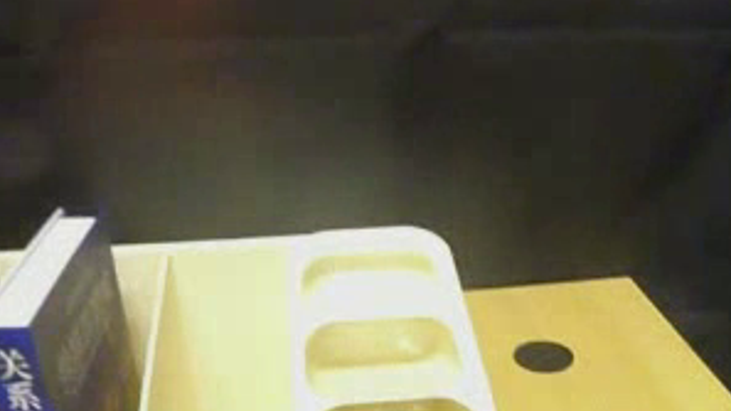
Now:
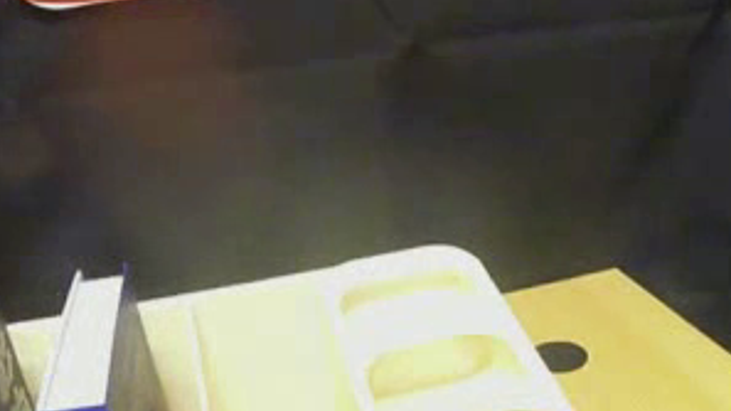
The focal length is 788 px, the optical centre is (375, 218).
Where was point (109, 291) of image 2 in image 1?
[78, 229]
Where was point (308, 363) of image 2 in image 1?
[272, 325]
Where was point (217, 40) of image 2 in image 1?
[238, 8]
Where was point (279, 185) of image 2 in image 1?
[287, 155]
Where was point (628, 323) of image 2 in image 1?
[624, 334]
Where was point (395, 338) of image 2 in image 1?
[346, 311]
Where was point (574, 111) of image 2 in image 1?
[592, 112]
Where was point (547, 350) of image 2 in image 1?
[526, 348]
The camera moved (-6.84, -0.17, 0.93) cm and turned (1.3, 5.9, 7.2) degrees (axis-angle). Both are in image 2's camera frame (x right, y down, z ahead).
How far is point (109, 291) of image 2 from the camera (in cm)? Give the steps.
Match in image 1: (78, 229)
Lens distortion: too large to triangulate
Depth ≈ 38.4 cm
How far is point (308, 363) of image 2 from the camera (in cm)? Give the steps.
Match in image 1: (272, 325)
Lens distortion: too large to triangulate
Depth ≈ 50.6 cm
